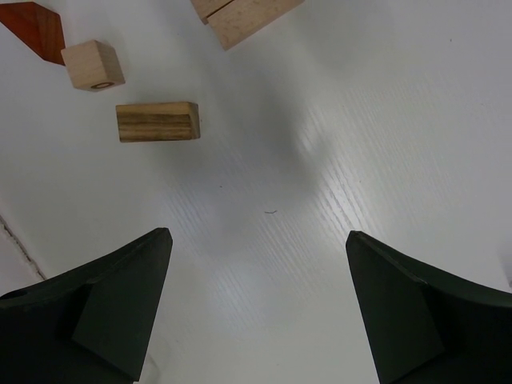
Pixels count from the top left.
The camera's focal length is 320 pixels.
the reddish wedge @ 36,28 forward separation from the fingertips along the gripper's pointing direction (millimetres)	174
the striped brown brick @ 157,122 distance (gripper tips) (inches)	6
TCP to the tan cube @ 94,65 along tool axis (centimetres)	15
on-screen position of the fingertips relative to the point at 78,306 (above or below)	above
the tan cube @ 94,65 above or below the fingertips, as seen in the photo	above
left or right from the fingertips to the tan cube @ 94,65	left
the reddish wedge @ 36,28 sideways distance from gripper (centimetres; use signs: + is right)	-17
